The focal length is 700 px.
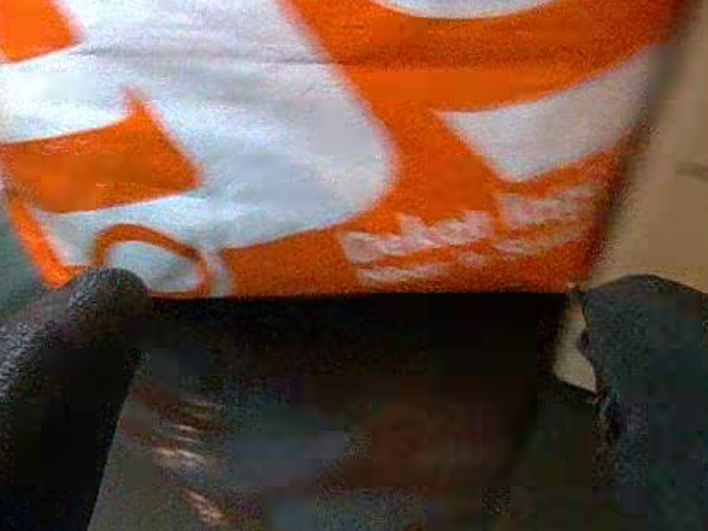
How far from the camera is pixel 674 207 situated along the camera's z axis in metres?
0.23

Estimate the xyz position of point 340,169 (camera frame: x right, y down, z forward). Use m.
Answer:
(-0.005, -0.035, 0.251)

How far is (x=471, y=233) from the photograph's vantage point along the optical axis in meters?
0.27

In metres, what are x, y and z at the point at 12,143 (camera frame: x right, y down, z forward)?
(-0.137, -0.049, 0.272)

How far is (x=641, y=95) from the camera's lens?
0.24 m

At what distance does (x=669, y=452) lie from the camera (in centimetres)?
8.5

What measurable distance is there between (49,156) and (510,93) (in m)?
0.17

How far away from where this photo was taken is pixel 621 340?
0.309ft

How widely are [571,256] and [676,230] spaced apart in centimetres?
5.5

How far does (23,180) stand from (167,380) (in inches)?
4.13

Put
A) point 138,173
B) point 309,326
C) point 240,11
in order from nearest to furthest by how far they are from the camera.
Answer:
point 240,11, point 138,173, point 309,326

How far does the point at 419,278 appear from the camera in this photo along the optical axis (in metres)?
0.29

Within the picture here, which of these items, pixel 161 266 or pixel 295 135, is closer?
pixel 295 135

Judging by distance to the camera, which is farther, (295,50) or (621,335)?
(295,50)

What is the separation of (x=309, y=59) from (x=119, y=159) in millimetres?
86

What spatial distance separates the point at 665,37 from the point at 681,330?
0.563ft

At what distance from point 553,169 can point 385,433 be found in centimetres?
12.3

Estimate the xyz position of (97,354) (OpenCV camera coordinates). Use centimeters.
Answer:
(-3.0, 1.0, 8.0)

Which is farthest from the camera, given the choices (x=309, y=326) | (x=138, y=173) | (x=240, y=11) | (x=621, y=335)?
(x=309, y=326)

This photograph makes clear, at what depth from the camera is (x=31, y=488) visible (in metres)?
0.07

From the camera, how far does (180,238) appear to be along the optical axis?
0.28 m

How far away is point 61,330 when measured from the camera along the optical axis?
0.248 ft

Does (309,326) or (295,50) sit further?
(309,326)
